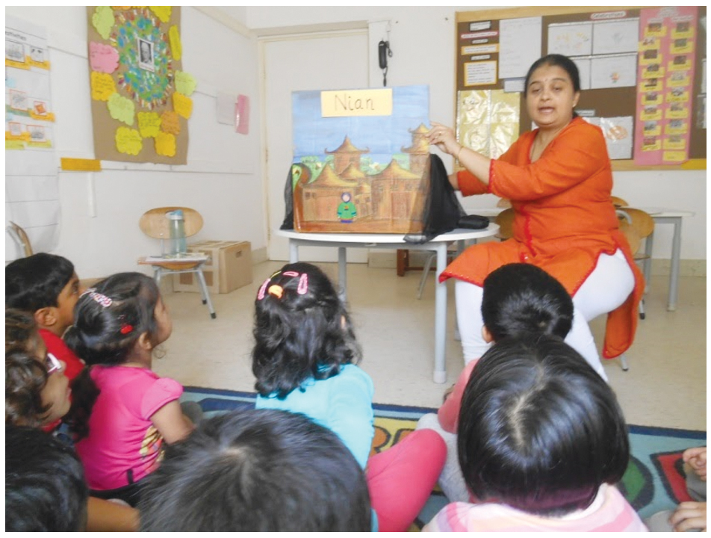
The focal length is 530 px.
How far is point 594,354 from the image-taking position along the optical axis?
156 cm

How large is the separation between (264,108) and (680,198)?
3.64m

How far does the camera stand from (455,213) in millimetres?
2010

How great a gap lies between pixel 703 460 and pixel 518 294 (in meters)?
0.49

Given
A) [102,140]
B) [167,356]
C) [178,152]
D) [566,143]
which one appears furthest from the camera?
[178,152]

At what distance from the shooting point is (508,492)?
66 cm

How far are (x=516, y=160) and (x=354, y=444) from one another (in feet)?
4.61

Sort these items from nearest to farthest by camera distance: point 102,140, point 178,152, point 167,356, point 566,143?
1. point 566,143
2. point 167,356
3. point 102,140
4. point 178,152

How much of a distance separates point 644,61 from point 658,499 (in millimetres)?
3816

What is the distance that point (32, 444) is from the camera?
58 centimetres

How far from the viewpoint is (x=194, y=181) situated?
13.1 ft

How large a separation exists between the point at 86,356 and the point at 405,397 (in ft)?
3.56

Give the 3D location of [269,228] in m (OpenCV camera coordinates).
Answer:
(-0.84, -0.40, 5.16)

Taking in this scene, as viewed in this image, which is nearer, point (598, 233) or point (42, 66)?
point (598, 233)

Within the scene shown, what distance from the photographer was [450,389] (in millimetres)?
1639

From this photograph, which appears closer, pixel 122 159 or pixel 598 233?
pixel 598 233

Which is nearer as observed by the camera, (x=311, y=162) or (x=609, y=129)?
(x=311, y=162)

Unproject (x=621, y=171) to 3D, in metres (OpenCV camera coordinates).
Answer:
(2.12, -0.78, 4.19)

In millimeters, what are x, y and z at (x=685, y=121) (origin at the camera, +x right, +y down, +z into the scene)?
(2495, -1116, 3979)

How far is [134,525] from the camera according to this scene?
0.94 metres

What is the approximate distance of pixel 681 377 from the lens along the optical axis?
204 centimetres

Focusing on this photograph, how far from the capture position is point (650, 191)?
4188 millimetres

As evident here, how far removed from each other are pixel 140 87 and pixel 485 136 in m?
2.65
